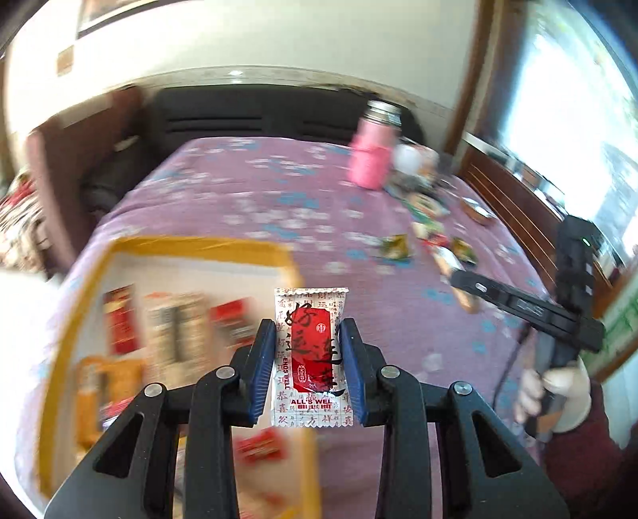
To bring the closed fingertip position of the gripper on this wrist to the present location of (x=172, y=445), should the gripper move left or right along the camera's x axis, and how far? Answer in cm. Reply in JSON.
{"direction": "left", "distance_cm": 4.0}

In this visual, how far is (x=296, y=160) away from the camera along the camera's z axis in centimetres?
55.3

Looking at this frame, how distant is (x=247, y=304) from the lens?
0.822ft

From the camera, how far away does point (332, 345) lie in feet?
0.35

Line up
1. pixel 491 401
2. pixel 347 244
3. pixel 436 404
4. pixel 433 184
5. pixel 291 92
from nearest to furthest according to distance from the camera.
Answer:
pixel 436 404 → pixel 491 401 → pixel 347 244 → pixel 433 184 → pixel 291 92

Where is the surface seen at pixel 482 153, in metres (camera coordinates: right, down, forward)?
(1.013, -0.623, 1.050)

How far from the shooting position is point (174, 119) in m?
1.16

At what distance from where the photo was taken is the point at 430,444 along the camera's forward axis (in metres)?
0.15

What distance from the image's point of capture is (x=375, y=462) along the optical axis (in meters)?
0.15

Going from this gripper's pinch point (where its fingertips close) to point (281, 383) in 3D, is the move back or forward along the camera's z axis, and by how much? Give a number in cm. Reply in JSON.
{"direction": "back", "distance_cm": 2.6}

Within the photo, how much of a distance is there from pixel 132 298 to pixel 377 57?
6.075 ft

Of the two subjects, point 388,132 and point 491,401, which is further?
point 388,132

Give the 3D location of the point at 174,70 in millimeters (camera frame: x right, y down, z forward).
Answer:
(-904, -1302, 1107)

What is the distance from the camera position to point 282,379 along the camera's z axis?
0.10 m

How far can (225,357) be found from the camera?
19.0cm

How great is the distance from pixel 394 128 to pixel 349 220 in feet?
0.73

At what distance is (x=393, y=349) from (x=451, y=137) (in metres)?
1.74

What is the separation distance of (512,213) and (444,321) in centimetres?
103.0

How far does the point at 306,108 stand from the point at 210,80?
2.317 feet

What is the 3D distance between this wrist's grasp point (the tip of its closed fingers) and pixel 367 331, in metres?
0.15

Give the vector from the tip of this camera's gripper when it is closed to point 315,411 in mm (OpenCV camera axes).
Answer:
(4, 34, -32)

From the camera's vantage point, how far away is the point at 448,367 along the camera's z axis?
229 millimetres

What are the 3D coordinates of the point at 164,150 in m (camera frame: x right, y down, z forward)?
(-0.882, -0.685, 1.218)

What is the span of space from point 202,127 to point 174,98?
0.31 m

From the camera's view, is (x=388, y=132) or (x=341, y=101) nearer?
(x=388, y=132)

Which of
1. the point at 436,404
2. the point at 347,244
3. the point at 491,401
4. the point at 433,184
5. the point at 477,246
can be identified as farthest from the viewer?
the point at 433,184

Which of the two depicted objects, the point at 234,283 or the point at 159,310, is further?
the point at 234,283
